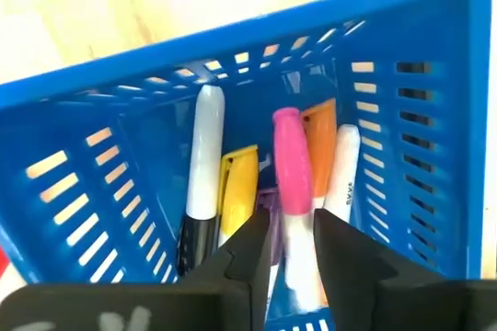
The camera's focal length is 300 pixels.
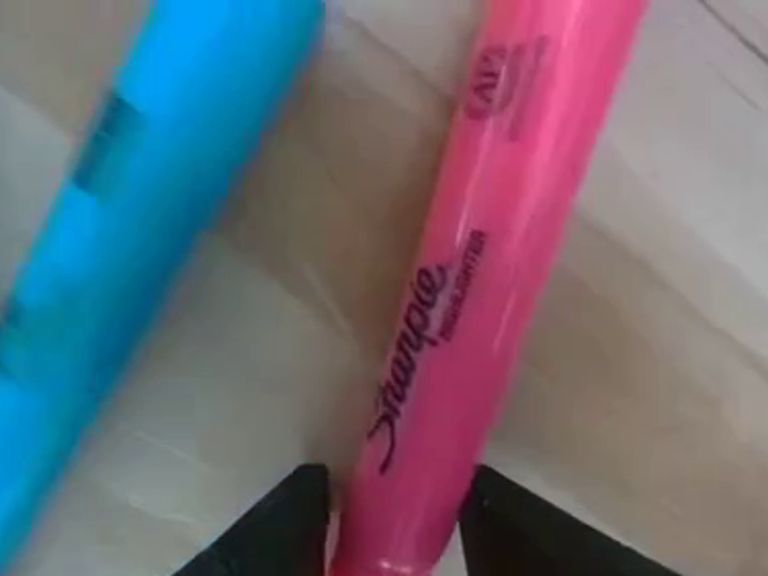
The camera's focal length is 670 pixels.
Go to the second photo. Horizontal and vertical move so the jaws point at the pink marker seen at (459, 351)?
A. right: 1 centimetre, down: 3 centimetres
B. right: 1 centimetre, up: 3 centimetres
B
